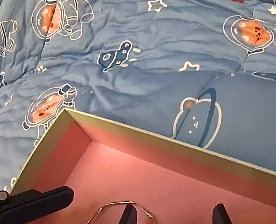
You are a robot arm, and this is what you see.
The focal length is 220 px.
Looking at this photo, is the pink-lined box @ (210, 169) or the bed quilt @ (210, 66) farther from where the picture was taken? The bed quilt.
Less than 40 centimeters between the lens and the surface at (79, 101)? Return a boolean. true
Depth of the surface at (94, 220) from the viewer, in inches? That's 6.0 inches.
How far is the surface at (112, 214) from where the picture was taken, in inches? About 5.9 inches from the camera.
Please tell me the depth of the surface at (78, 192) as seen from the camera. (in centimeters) Around 17.2 centimeters.
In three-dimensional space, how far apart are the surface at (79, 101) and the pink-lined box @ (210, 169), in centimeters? Around 17.1 centimeters.
